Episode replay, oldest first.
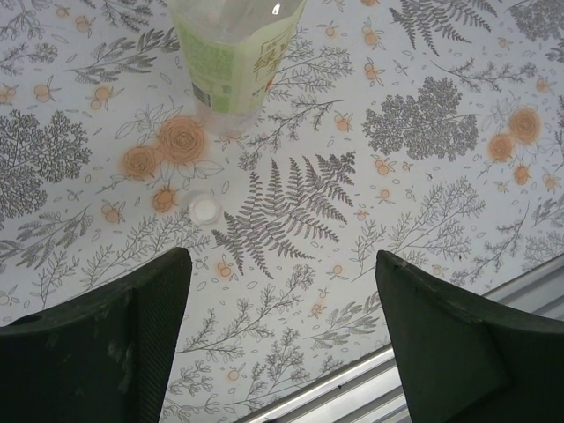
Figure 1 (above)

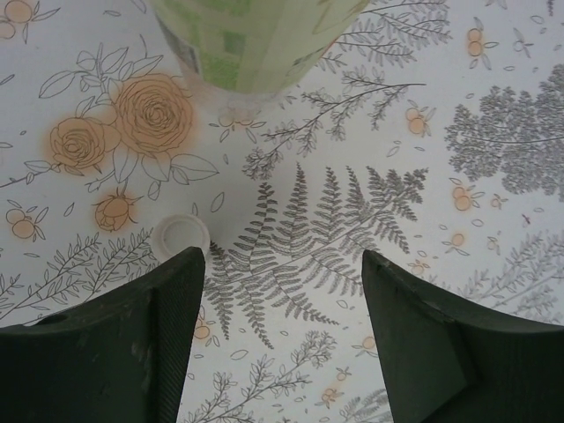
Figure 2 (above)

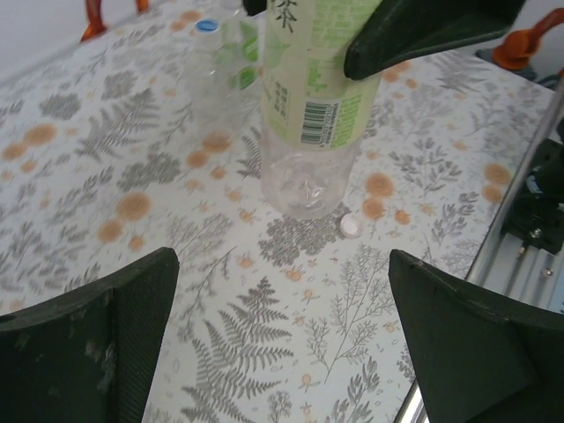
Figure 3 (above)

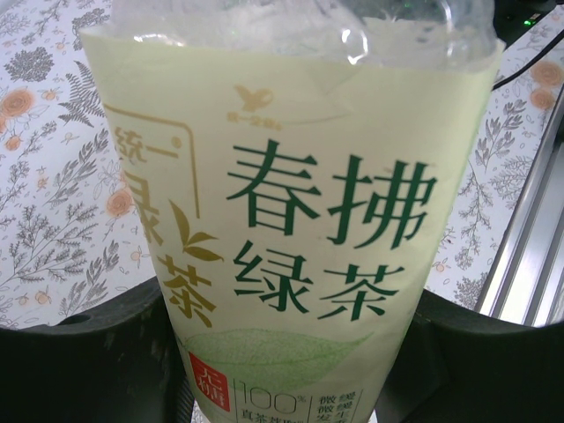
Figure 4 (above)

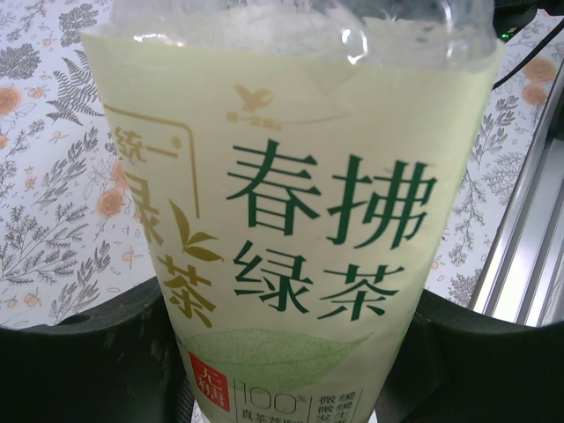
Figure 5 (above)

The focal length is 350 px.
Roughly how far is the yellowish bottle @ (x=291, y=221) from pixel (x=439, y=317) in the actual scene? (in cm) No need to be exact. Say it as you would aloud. four centimetres
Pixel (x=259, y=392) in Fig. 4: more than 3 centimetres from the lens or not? yes
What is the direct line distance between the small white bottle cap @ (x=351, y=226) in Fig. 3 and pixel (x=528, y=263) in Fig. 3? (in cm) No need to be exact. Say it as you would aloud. twenty-three centimetres
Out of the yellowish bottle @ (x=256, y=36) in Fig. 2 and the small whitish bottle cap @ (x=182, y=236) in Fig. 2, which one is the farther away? the small whitish bottle cap
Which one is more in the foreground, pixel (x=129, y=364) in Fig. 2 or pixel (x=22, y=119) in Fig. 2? pixel (x=129, y=364) in Fig. 2
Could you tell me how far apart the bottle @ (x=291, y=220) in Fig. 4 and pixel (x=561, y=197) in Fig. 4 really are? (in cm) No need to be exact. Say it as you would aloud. forty-four centimetres
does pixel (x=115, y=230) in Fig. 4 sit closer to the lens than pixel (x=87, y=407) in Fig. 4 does no
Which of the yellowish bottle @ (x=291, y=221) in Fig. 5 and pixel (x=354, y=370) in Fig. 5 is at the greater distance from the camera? pixel (x=354, y=370) in Fig. 5
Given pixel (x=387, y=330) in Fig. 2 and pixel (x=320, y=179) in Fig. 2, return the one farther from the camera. pixel (x=320, y=179) in Fig. 2
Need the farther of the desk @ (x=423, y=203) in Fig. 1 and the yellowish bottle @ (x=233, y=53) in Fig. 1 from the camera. the desk
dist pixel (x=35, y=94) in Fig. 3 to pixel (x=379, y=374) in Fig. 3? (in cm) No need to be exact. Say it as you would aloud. sixty-two centimetres
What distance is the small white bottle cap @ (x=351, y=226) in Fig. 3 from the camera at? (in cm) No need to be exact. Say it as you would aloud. forty-four centimetres
